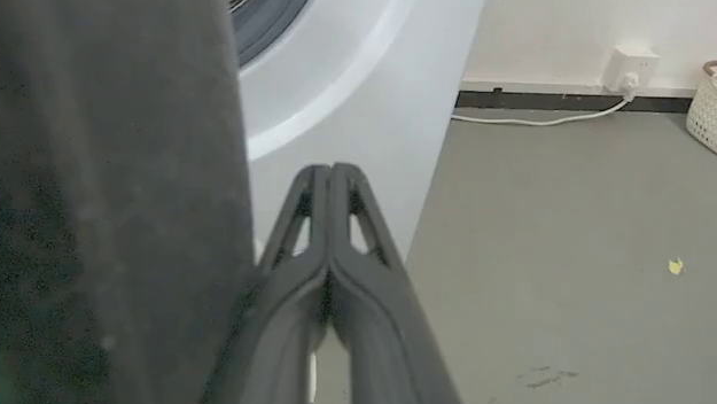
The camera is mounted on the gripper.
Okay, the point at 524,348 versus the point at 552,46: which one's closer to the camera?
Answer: the point at 524,348
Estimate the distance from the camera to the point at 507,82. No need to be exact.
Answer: 118 centimeters
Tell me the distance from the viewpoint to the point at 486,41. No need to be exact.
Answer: 111 centimeters
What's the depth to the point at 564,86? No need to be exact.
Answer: 122 centimeters
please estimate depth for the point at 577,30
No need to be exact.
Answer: 114 centimeters
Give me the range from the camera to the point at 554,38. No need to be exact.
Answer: 114 centimeters
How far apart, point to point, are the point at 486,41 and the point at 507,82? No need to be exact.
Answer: 12 centimeters
